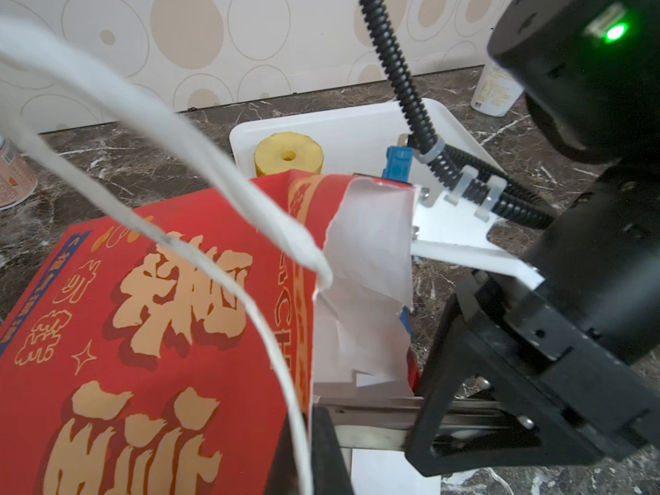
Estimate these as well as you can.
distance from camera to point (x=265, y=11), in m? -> 0.481 m.
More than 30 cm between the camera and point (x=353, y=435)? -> No.
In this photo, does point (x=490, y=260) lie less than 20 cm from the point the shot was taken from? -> Yes.
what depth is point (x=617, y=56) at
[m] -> 0.098 m.
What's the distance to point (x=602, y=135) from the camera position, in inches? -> 4.6 in.
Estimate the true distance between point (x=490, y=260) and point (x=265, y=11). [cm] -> 52.2 cm.
